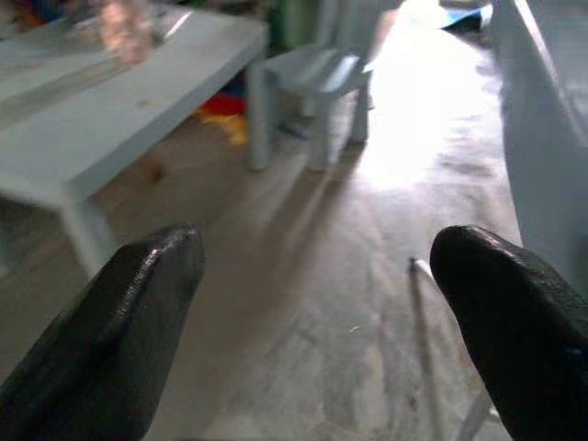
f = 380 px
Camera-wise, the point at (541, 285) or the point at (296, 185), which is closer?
point at (541, 285)
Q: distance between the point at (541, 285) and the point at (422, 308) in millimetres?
867
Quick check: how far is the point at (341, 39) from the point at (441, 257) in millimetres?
1230
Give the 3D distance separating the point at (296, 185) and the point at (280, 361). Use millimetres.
531
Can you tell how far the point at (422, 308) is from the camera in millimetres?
870
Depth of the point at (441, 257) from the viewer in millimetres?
99
